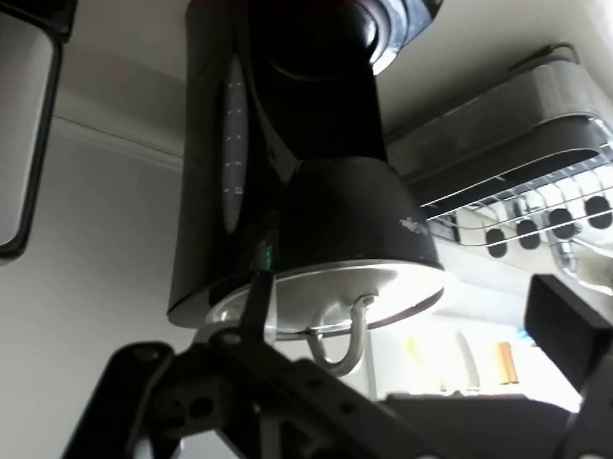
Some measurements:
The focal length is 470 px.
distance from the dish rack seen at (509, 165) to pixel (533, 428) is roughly 0.469 metres
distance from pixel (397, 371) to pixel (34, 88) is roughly 0.611 metres
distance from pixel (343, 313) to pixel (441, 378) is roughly 0.520 metres
